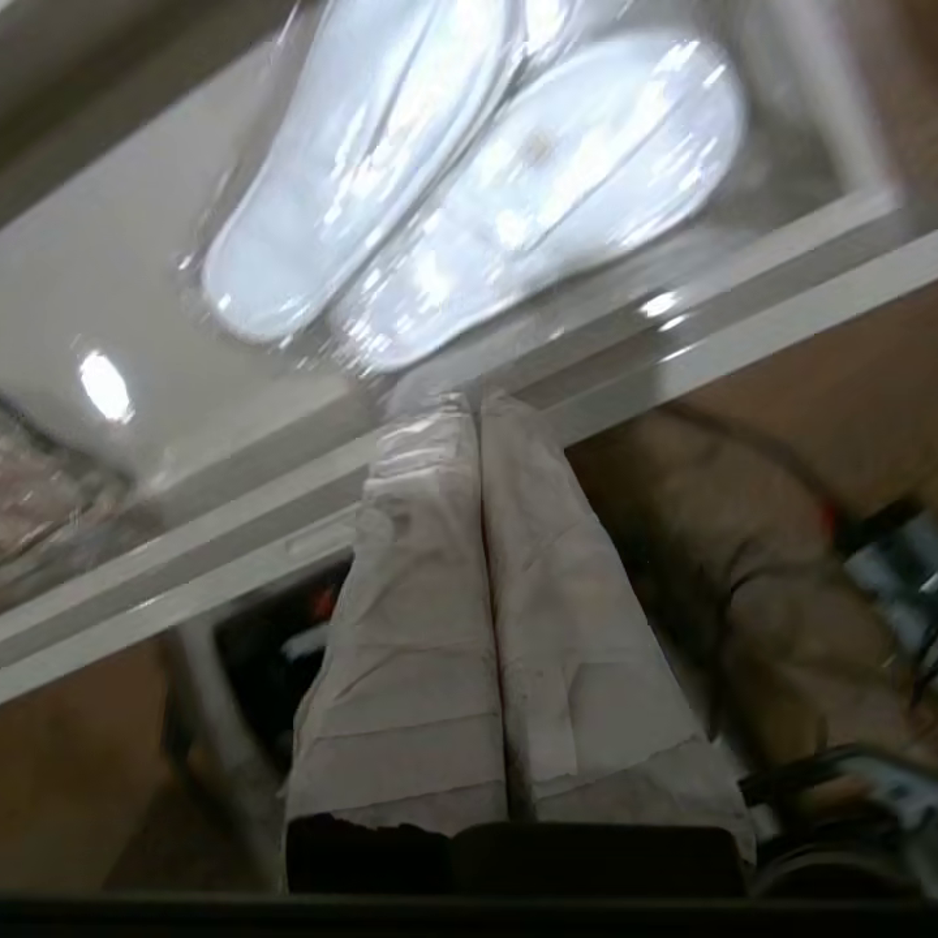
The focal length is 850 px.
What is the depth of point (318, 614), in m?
0.831
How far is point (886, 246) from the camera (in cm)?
33.6
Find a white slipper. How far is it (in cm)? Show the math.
Pixel: (602, 154)
Opposite edges: (334, 323), (731, 70)
Size in the image = sqrt((731 - 334)^2 + (323 - 70)^2) = 471 px
Actual size ≈ 26.9 cm
Depth = focal length * actual size / size in the image = 850 * 26.9 / 471 = 48.5 cm
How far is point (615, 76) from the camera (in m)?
0.464
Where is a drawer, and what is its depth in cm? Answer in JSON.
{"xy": [244, 444], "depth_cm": 62.1}
